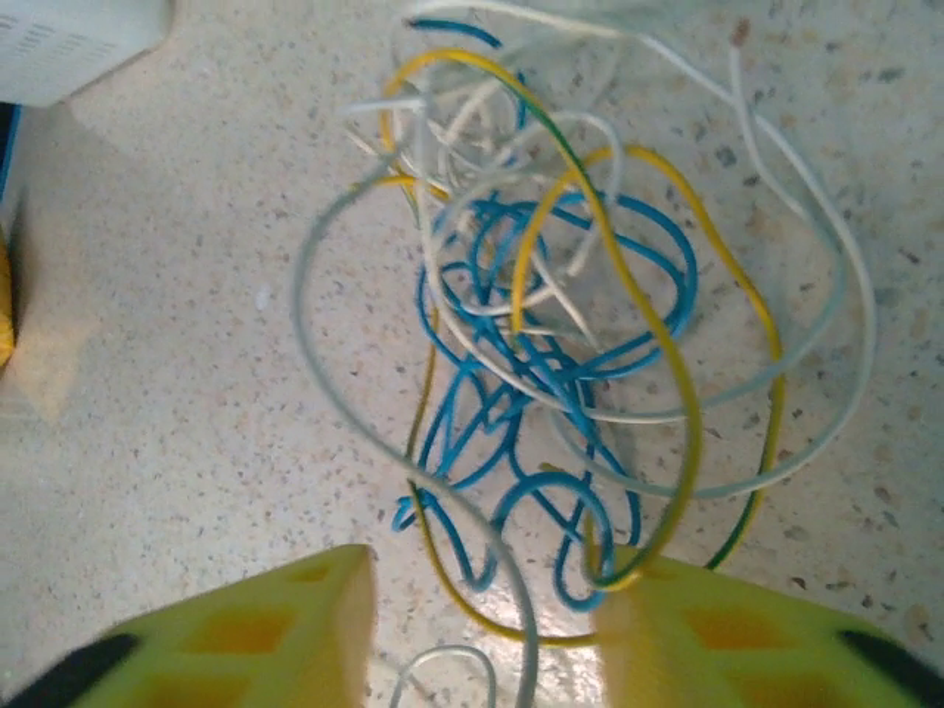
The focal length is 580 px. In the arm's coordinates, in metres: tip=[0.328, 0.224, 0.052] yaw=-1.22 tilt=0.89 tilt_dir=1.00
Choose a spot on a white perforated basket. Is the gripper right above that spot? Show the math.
White perforated basket: at (61, 44)
Spot straight below the gripper: (583, 553)
Error right in the image ≈ -0.264 m
Error up in the image ≈ 0.237 m
Image right, in the arm's axes = (cos(yaw), sin(yaw)) = (cos(-1.22), sin(-1.22)) = (0.344, -0.939)
Image up, in the arm's axes = (-sin(yaw), cos(yaw)) = (0.939, 0.344)
Move = error right * image right + error up * image up = -0.264 * (0.344, -0.939) + 0.237 * (0.939, 0.344) = (0.132, 0.329) m
New position = tip + move = (0.328, 0.224) + (0.132, 0.329) = (0.460, 0.553) m
Length of the move = sqrt(0.132^2 + 0.329^2) = 0.354 m
Lined up (within 0.02 m)? 0.354 >= 0.02, so no
